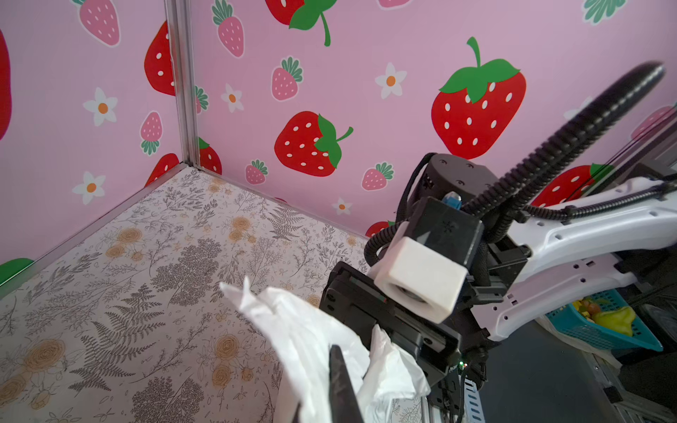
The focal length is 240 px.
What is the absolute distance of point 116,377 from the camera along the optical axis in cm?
33.8

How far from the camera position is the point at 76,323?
365 millimetres

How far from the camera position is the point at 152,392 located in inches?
13.37

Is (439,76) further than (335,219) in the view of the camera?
No

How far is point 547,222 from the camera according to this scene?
0.793 ft

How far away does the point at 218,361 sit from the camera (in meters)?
0.388

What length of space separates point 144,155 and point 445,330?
69.9 centimetres

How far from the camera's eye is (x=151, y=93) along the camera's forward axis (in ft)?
1.751

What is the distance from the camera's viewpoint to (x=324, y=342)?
91mm

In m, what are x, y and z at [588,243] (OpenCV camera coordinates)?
(0.257, 0.019, 0.233)

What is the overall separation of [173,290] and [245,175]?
0.391 m

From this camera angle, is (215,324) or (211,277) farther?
(211,277)

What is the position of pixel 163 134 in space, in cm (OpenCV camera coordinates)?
(-42.1, -21.0, 60.5)

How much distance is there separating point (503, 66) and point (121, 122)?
2.512 feet

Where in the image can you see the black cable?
[586,121]

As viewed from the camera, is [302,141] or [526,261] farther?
[302,141]

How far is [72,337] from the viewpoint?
1.157 ft

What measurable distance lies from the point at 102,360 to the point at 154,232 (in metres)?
0.238
